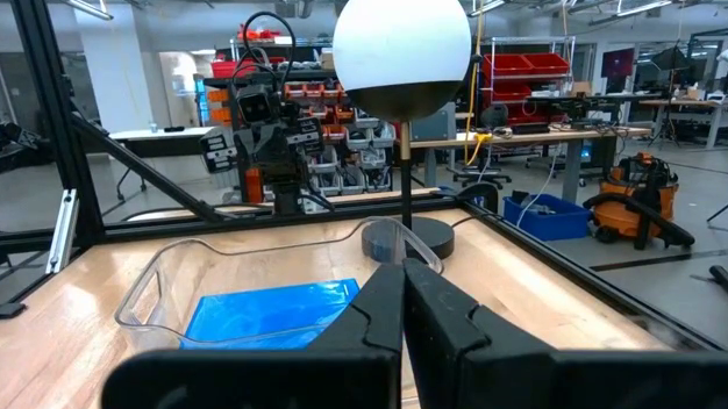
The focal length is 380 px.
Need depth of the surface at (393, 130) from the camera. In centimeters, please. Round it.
234 cm

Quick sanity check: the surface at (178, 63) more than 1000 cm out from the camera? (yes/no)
No

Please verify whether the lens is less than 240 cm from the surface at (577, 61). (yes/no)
No

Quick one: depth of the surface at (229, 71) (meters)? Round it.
2.41 m

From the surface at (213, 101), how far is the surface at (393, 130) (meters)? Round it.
1.22 m

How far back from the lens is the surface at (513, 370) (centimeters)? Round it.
4 cm

